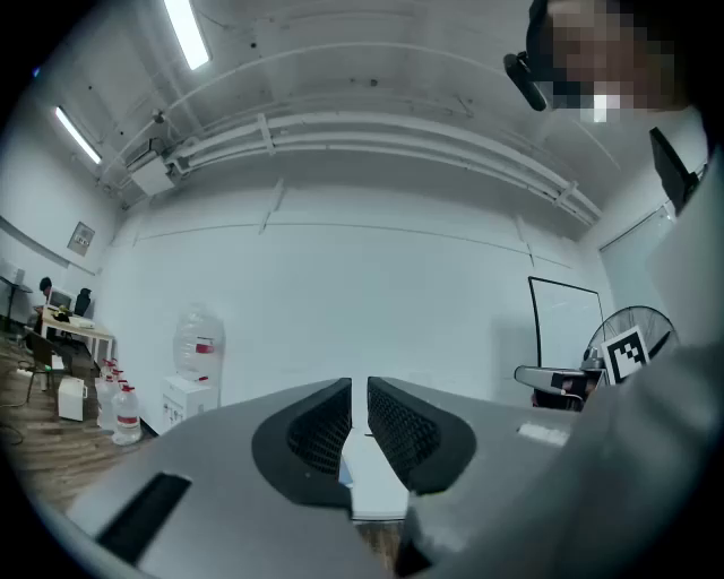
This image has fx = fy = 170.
How far is pixel (260, 342) from me, looking through this camera?
A) 1.747 metres
B) 1.019 metres
B

is pixel (405, 340) behind pixel (498, 224) depth-wise
A) No
B) Yes
A

What distance separates pixel (250, 325) from the camera?
A) 0.634 metres
B) 1.057 metres
B

Estimate the distance from the camera to pixel (246, 259).
A) 0.339 metres
B) 0.648 metres
C) 1.240 metres
C

Tell me the distance from the viewpoint to pixel (230, 179).
A) 4.164 metres
B) 2.643 metres
C) 1.064 metres
D) 1.677 metres
D

Pixel (482, 300) — depth?
A) 0.670 metres
B) 3.092 metres
C) 1.857 metres
D) 1.115 metres
D

